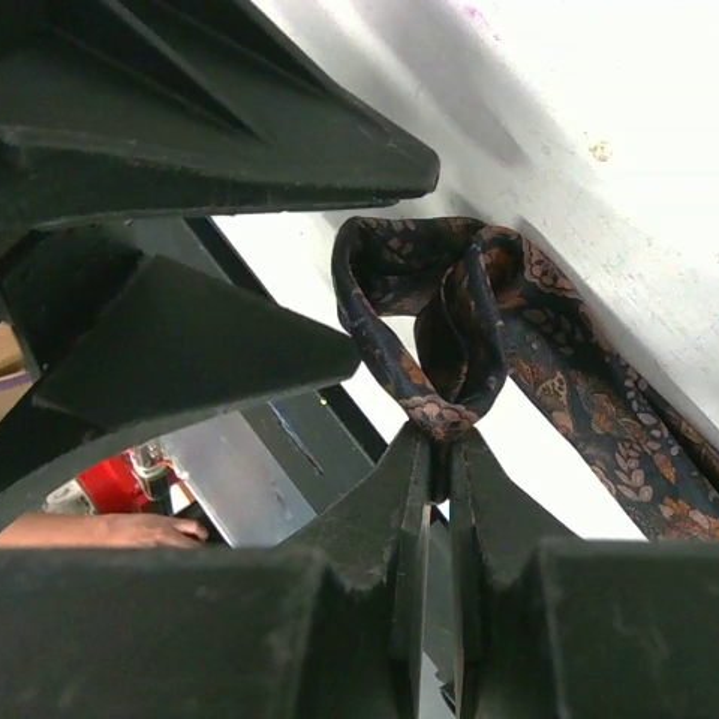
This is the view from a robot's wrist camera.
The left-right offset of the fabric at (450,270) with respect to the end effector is 0.1 in to the right.
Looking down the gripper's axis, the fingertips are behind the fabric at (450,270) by 1.6 in.
